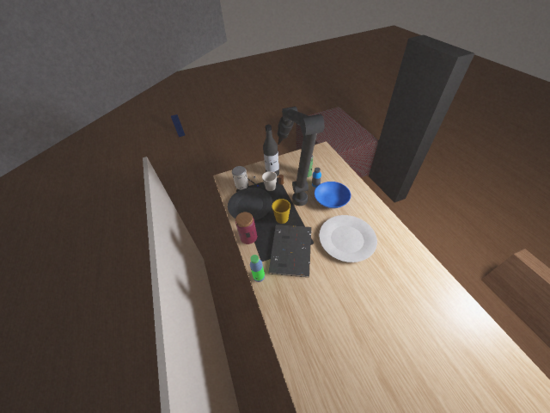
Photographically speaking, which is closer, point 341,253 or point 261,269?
point 261,269

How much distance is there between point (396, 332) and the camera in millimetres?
872

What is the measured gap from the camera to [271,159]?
4.349ft

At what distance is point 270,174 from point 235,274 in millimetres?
930

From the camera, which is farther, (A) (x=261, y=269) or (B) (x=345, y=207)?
(B) (x=345, y=207)

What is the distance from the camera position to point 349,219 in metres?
1.182

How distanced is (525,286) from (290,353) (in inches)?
61.51

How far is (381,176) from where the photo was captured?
2312 millimetres

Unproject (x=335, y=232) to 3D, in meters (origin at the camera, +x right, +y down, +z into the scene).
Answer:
(0.275, 0.119, 1.151)

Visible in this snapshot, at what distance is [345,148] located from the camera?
2.185 m

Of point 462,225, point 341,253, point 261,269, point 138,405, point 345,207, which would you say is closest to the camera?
point 261,269

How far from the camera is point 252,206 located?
4.226 feet

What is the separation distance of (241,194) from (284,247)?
1.323ft

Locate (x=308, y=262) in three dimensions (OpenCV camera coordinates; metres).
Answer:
(0.137, 0.233, 1.051)

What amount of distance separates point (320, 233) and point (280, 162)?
1.839 feet

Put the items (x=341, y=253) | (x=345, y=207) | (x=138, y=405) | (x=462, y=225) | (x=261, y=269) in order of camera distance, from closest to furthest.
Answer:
(x=261, y=269) → (x=341, y=253) → (x=345, y=207) → (x=138, y=405) → (x=462, y=225)

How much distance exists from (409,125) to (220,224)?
5.510ft

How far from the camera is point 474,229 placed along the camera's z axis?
203.9 centimetres

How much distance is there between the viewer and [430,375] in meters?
0.788

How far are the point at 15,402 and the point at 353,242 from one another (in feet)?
6.974

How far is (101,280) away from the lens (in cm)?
195.5

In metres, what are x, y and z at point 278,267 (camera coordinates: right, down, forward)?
(0.016, 0.250, 1.047)
